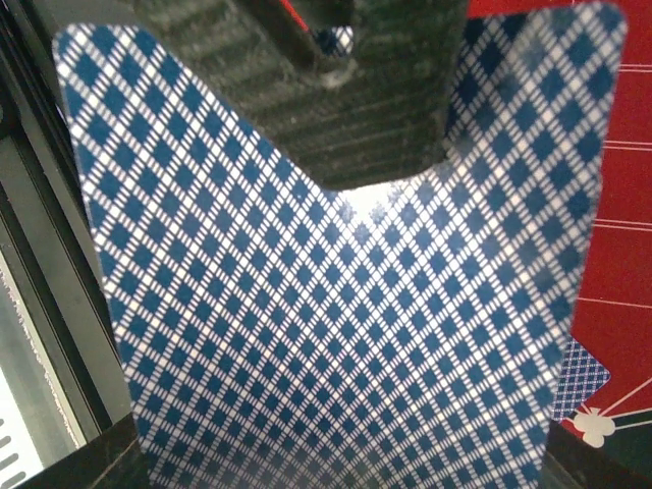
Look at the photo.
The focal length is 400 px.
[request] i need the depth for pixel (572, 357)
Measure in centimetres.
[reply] 18.0
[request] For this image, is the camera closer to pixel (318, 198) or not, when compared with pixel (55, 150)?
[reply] Yes
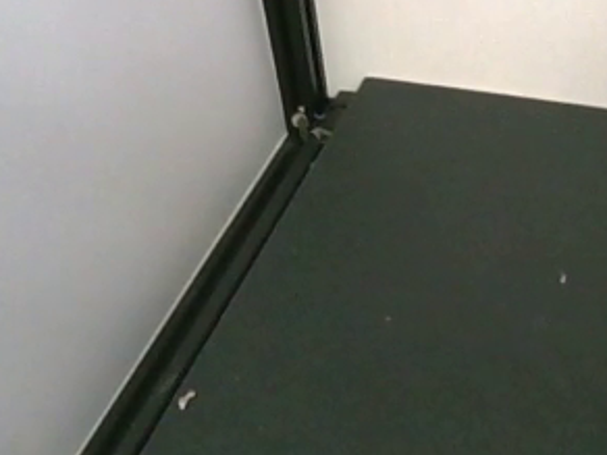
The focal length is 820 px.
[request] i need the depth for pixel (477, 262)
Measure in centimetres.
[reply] 49.2
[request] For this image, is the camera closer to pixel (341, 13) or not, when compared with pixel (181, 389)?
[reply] No
